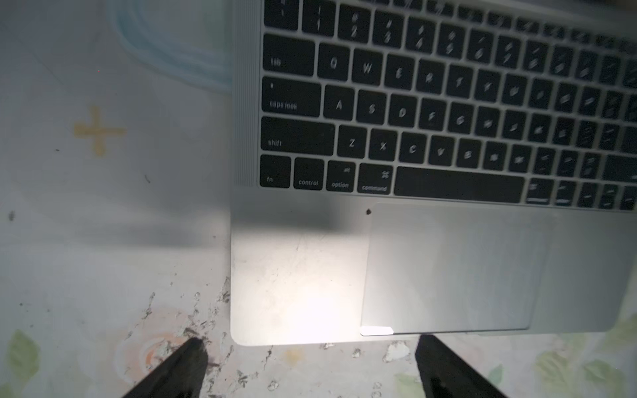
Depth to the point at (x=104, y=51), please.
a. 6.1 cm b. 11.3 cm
b. 11.3 cm
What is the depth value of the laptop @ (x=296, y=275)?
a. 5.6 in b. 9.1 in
a. 5.6 in
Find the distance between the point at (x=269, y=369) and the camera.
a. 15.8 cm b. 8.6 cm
a. 15.8 cm
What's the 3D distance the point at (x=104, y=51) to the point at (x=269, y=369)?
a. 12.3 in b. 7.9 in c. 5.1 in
b. 7.9 in
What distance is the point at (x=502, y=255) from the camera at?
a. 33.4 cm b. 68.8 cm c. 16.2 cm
c. 16.2 cm
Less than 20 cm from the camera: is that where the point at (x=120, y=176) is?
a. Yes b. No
a. Yes
